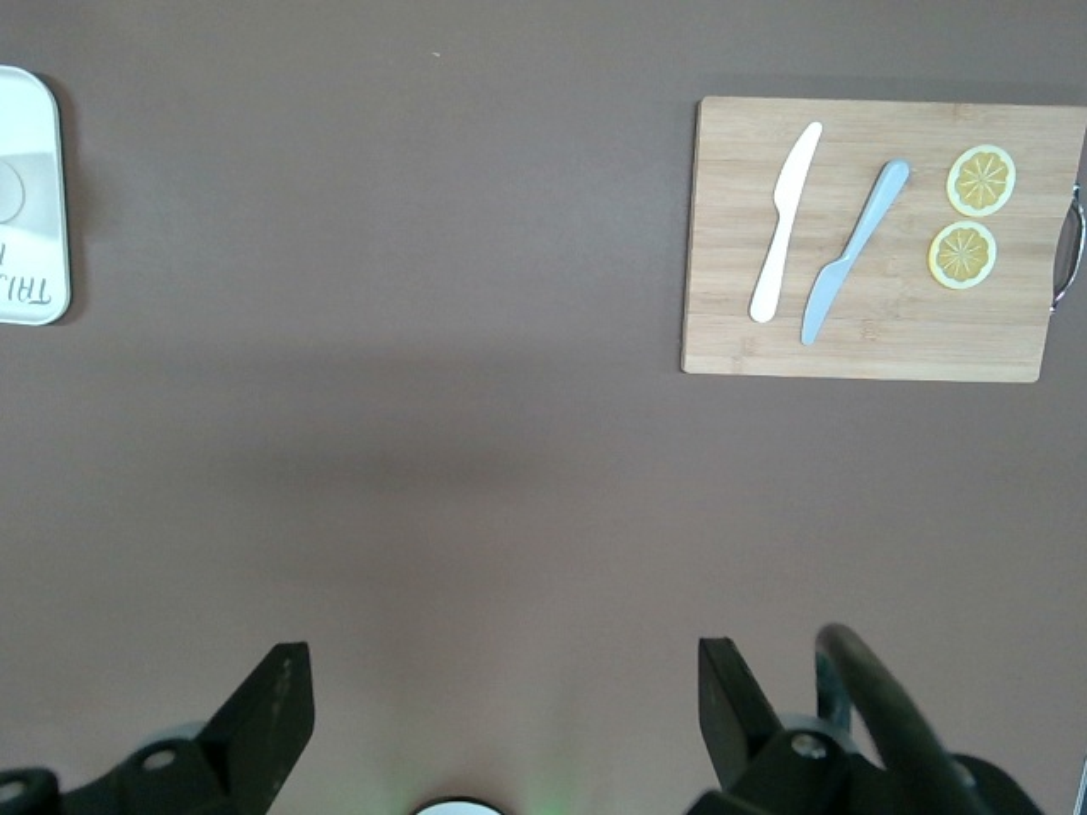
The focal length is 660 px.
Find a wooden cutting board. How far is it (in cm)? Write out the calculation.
Position in the image: (895, 326)
Endpoints: (692, 234), (1055, 245)
Apparent span = √((1055 - 692)² + (245 - 234)²) = 363 px
True span ≈ 32.3 cm
Depth = focal length × true span / apparent span = 660 × 32.3 / 363 = 58.7 cm
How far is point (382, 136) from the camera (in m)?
0.575
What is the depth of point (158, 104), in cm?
57.3
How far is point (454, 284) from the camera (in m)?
0.600
